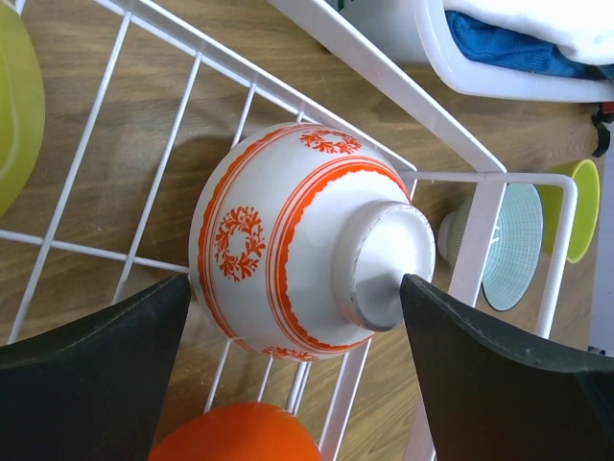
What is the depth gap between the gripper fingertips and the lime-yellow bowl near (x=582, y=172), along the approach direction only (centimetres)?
Around 23.4 centimetres.

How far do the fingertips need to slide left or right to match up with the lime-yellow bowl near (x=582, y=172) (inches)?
12.1 inches right.

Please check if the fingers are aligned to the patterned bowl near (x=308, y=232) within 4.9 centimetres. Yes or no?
Yes.

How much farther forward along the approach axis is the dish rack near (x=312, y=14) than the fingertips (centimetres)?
Around 3.5 centimetres.

